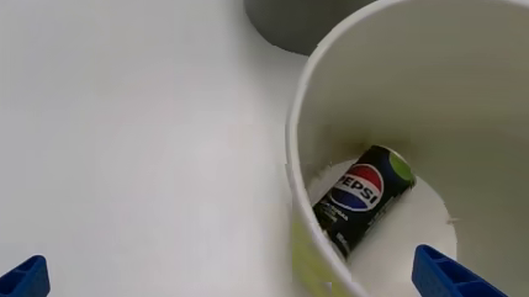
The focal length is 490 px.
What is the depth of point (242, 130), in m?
0.491
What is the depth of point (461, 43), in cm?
31.8
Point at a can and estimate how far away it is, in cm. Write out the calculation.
Pixel: (360, 195)
Endpoints: (339, 177), (381, 216)
Size in pixels = sqrt((381 - 339)**2 + (216 - 177)**2) = 57 px
True size ~ 4.9 cm
Distance from the camera = focal length * true size / size in pixels = 490 * 4.9 / 57 = 42.1 cm
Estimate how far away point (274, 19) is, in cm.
49.3
